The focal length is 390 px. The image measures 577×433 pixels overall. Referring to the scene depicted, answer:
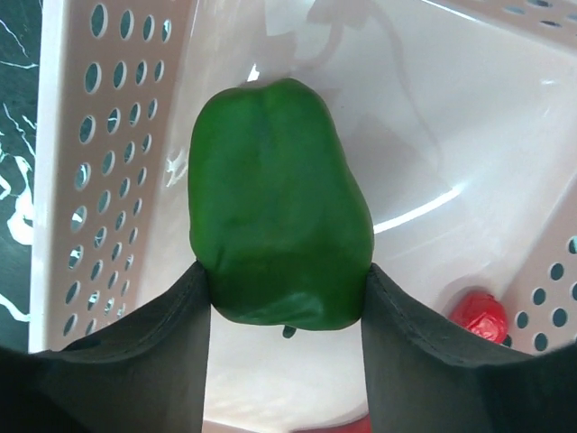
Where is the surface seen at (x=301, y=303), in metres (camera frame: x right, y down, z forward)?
(0.004, 0.029, 0.129)

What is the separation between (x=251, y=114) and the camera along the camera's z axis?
0.130 m

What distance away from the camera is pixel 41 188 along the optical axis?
0.113m

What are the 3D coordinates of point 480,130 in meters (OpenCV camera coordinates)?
(0.089, -0.040, 0.178)

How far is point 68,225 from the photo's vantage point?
125 millimetres

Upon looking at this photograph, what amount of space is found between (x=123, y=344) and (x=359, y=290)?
0.079 m

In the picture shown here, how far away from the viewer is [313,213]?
12.5 centimetres

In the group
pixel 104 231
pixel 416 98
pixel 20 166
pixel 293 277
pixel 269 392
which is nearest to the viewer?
pixel 293 277

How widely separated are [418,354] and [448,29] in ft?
0.472

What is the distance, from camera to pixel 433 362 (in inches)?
2.55

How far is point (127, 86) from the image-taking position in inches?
5.25

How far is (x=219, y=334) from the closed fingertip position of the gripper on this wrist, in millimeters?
102

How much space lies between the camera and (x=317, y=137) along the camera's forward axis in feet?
0.416

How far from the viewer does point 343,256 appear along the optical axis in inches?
4.97

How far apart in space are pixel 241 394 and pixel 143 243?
11.9cm

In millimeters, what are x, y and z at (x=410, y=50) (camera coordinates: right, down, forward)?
(52, -71, 165)

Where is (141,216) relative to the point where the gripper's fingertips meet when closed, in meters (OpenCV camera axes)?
(-0.069, -0.021, 0.035)

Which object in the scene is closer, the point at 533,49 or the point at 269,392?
the point at 533,49

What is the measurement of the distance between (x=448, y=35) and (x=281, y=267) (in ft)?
0.398

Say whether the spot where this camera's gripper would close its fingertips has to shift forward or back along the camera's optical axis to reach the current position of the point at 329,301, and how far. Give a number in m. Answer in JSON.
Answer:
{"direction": "back", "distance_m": 0.020}

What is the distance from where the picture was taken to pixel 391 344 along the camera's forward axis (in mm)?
92

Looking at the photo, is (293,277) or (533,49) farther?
(533,49)

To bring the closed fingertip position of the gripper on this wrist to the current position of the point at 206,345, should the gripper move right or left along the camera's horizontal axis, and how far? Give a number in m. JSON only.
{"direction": "left", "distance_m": 0.024}

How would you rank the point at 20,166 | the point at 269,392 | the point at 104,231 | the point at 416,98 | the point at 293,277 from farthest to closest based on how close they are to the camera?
1. the point at 269,392
2. the point at 20,166
3. the point at 416,98
4. the point at 104,231
5. the point at 293,277

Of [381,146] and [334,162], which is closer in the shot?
[334,162]

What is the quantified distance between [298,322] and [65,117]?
94 millimetres
